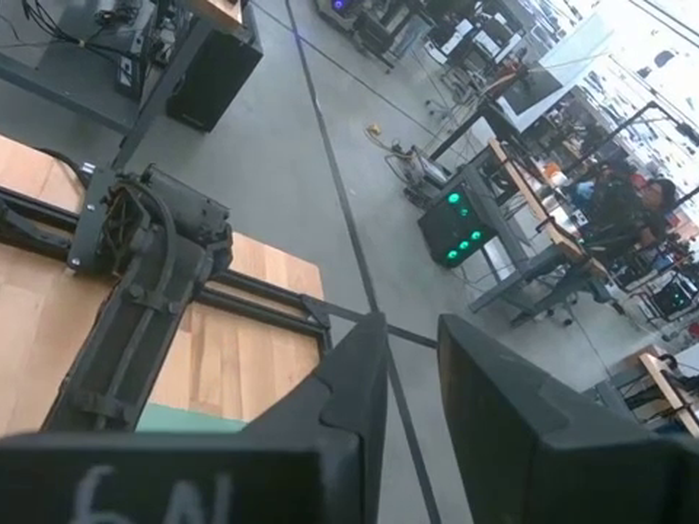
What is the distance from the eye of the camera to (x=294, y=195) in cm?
308.1

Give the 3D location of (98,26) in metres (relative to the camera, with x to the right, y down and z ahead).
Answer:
(-1.152, -1.079, 2.161)

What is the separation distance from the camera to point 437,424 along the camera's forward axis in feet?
8.616

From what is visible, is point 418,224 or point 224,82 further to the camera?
point 418,224

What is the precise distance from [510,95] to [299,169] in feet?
7.541

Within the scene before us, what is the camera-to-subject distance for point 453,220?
3852 millimetres

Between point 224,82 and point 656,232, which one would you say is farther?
point 656,232

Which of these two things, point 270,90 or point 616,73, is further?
point 616,73

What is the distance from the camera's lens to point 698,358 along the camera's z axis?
342.5 centimetres

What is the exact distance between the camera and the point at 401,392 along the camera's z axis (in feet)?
8.483

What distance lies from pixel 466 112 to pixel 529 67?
882 millimetres

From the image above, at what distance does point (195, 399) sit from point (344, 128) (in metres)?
4.096

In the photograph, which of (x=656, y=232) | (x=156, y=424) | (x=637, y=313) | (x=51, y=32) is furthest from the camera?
(x=637, y=313)

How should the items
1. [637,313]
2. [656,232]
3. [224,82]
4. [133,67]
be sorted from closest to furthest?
[133,67]
[224,82]
[656,232]
[637,313]

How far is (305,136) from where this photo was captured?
12.342 ft

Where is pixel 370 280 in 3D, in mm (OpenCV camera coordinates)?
(137, 117, 3035)

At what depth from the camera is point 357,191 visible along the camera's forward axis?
12.386ft

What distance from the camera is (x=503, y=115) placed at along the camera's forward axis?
4.097 meters

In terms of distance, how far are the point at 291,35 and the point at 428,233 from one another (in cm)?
279.5

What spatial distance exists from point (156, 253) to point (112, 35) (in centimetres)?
236.6

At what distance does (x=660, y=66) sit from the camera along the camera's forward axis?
4.485m

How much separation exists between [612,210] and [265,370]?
3686 mm

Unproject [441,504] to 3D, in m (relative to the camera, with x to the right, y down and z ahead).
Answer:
(0.447, 1.170, 2.259)
